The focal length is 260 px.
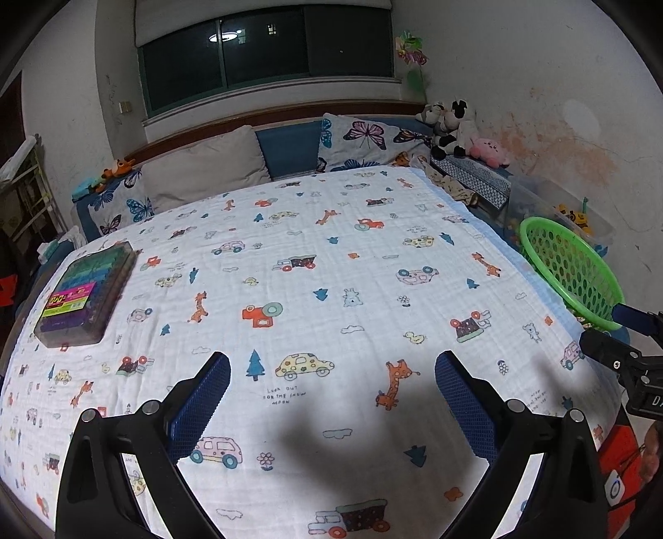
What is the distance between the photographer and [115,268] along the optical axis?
0.309m

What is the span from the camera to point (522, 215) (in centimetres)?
71.9

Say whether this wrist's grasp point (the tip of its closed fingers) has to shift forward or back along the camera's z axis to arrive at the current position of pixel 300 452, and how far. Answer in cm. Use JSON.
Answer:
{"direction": "forward", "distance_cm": 2.9}

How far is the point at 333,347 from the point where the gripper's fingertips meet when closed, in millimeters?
102

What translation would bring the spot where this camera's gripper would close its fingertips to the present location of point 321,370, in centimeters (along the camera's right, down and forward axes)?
(-0.8, 4.2, 8.2)

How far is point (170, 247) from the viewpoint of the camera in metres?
0.384

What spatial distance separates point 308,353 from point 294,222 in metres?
0.239

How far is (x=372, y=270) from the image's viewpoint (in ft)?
0.992

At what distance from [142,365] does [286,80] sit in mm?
1980

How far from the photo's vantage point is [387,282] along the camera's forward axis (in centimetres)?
28.7

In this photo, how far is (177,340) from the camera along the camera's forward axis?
0.242 metres

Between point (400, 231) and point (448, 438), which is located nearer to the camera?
point (448, 438)

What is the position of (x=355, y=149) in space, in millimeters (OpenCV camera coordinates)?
(115, -622, 1079)

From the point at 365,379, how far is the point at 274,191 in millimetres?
436

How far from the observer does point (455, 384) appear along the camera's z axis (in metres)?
0.086

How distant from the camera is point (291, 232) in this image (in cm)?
37.7

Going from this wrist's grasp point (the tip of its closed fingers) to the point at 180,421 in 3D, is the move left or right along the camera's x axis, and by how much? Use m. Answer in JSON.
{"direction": "left", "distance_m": 0.047}

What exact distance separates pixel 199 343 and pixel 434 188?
500 millimetres

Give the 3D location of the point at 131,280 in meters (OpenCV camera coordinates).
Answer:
(-0.334, -0.003, 0.333)

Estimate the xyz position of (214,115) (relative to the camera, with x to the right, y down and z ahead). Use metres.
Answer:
(-0.841, -1.199, 1.413)

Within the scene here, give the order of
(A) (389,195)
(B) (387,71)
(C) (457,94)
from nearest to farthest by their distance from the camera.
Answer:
(A) (389,195) → (C) (457,94) → (B) (387,71)

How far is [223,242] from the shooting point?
37.5cm

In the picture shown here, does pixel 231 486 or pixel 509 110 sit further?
pixel 509 110

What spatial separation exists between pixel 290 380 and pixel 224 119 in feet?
5.665

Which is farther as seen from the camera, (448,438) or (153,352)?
(153,352)

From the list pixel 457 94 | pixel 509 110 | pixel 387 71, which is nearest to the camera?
pixel 509 110

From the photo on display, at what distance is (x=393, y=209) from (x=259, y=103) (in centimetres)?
167.3
